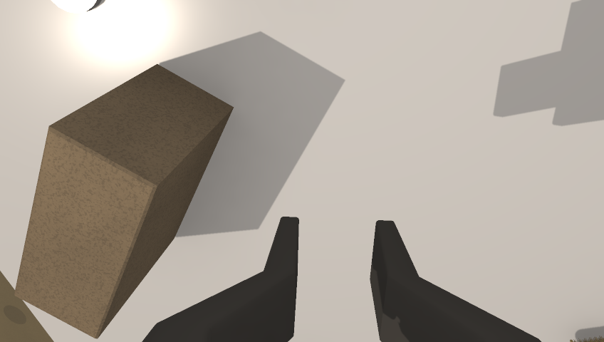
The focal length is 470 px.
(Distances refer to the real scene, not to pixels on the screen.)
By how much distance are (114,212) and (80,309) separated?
0.049m

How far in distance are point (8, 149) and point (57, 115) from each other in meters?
0.038

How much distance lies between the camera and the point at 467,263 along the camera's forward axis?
0.637 feet

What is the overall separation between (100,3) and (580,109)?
0.569ft

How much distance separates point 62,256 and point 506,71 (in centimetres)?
15.7

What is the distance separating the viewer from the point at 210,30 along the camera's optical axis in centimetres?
17.2

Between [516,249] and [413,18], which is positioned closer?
[413,18]

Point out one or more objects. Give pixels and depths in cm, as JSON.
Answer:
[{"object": "box", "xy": [115, 194], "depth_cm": 13.5}]

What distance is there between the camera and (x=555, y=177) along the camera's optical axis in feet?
0.554

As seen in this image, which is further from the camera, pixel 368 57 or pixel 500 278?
pixel 500 278

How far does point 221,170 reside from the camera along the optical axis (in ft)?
0.656

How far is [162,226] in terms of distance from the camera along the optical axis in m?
0.174

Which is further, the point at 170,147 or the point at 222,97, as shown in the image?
the point at 222,97

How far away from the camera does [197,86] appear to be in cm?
18.4

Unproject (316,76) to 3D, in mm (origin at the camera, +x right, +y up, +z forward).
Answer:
(5, 34, 171)

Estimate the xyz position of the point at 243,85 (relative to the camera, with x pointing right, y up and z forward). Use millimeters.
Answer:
(-22, 33, 179)

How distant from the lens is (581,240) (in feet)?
0.584

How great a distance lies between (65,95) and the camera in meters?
0.200
